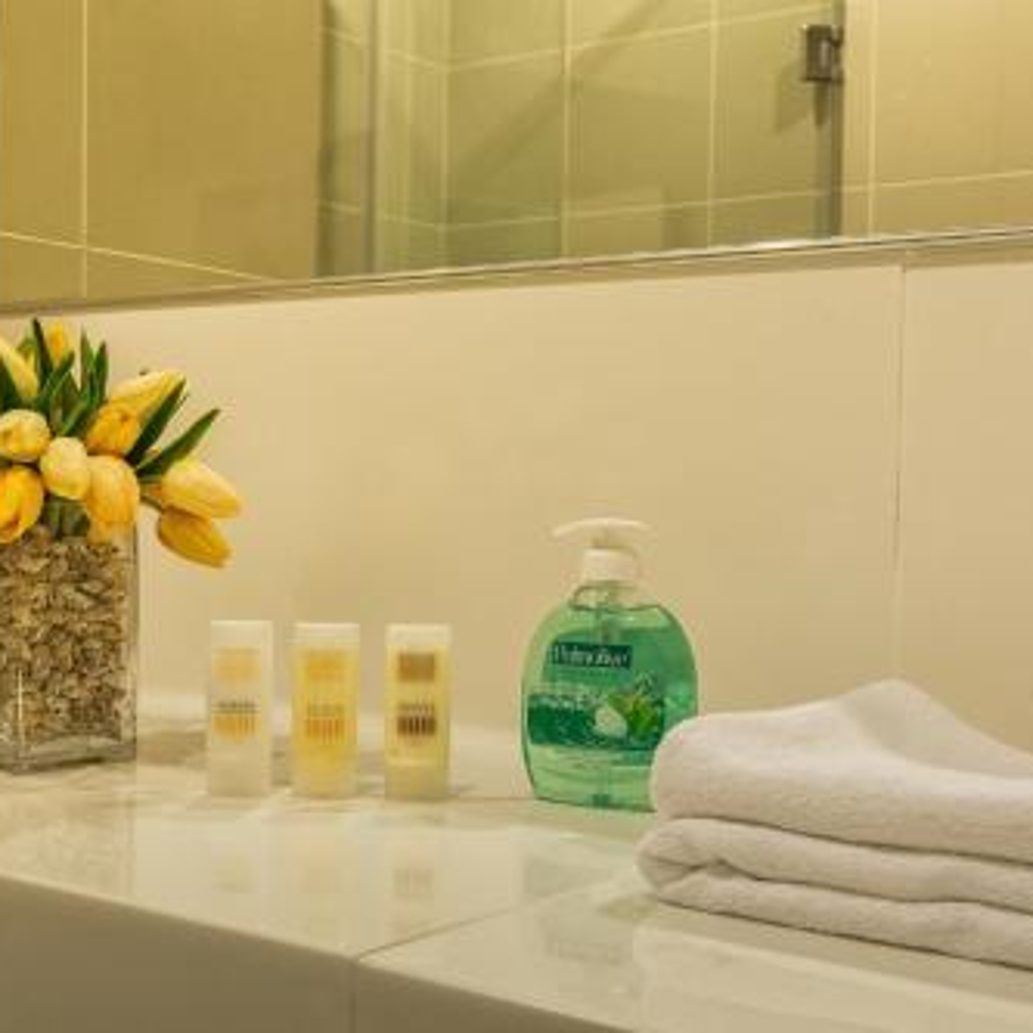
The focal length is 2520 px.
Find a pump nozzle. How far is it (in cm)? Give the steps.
Pixel: (606, 550)
Edge pixels: (572, 522), (637, 578)
Apparent span = √((637 − 572)² + (578 − 522)²) = 86 px
True span ≈ 5.3 cm
Distance from the camera = focal length × true span / apparent span = 2520 × 5.3 / 86 = 155.3 cm
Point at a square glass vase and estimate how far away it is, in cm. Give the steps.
Pixel: (35, 649)
Edge pixels: (29, 532), (41, 767)
Apparent span = √((41 − 29)² + (767 − 532)²) = 235 px
True span ≈ 15.5 cm
Distance from the camera = focal length × true span / apparent span = 2520 × 15.5 / 235 = 166.2 cm
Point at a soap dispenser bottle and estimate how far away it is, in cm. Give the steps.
Pixel: (603, 680)
Edge pixels: (590, 804), (621, 519)
Apparent span = √((621 − 590)² + (804 − 519)²) = 287 px
True span ≈ 17.6 cm
Distance from the camera = focal length × true span / apparent span = 2520 × 17.6 / 287 = 154.5 cm
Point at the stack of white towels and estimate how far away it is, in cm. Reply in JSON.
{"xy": [956, 832], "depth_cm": 124.3}
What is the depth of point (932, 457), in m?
1.605
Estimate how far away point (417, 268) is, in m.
1.873
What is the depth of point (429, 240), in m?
1.888
